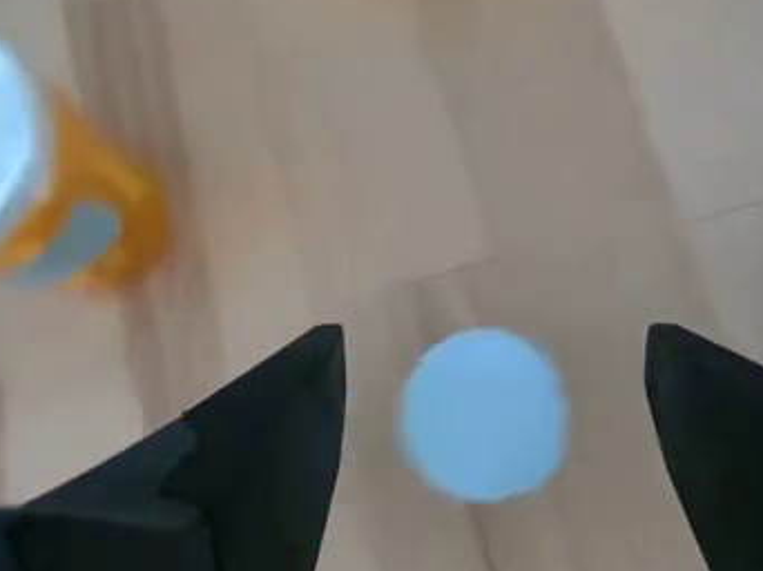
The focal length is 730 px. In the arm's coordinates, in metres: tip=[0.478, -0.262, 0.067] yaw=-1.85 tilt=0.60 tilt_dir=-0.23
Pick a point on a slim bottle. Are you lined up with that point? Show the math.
Slim bottle: pixel (480, 411)
Going straight down, the gripper lands at: (499, 362)
Offset right in the image ≈ -0.003 m
Offset up in the image ≈ -0.007 m
Image right, in the arm's axes = (cos(yaw), sin(yaw)) = (cos(-1.85), sin(-1.85)) = (-0.276, -0.961)
Image up, in the arm's axes = (-sin(yaw), cos(yaw)) = (0.961, -0.276)
Move = offset right × image right + offset up × image up = -0.003 × (-0.276, -0.961) + (-0.007) × (0.961, -0.276) = (-0.006, 0.005) m
New position = tip + move = (0.478, -0.262) + (-0.006, 0.005) = (0.472, -0.257) m
Distance to move = √((-0.006)² + 0.005²) = 0.008 m
Lined up (within 0.02 m)? 0.008 < 0.02, so yes
